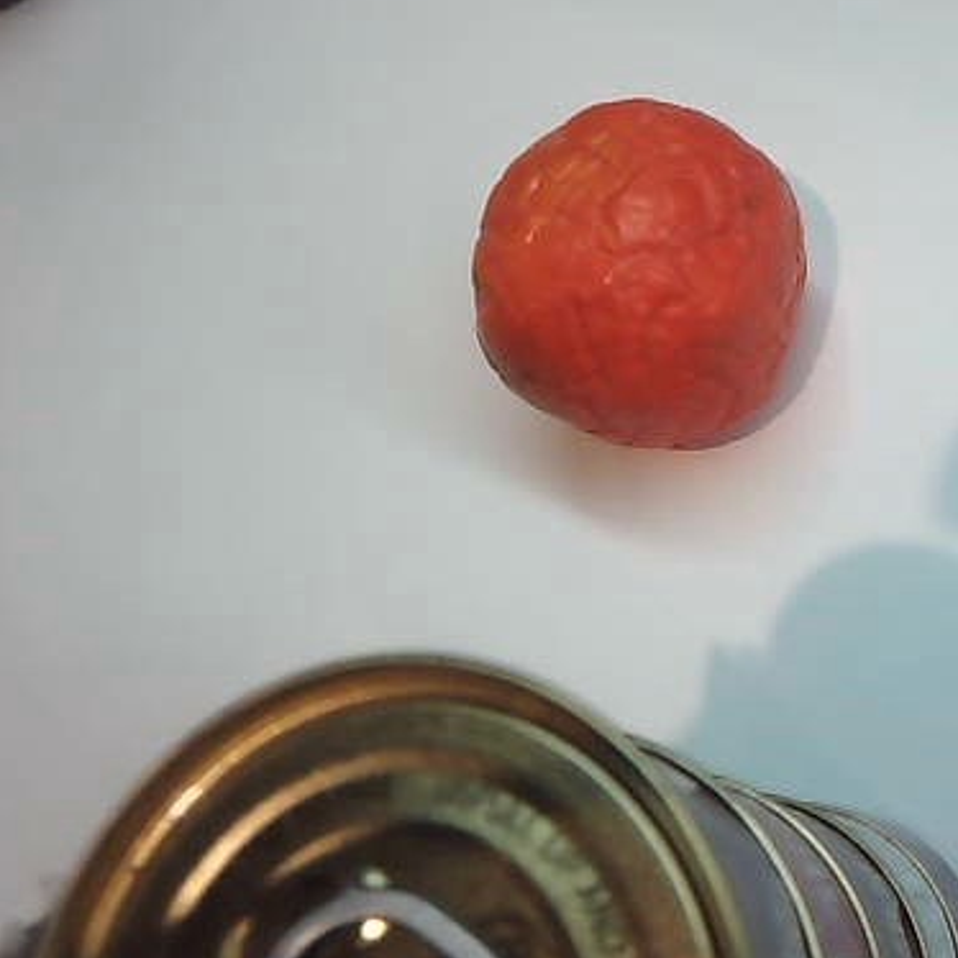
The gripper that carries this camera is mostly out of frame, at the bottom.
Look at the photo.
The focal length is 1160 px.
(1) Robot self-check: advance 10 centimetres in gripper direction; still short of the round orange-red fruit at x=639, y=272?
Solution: yep
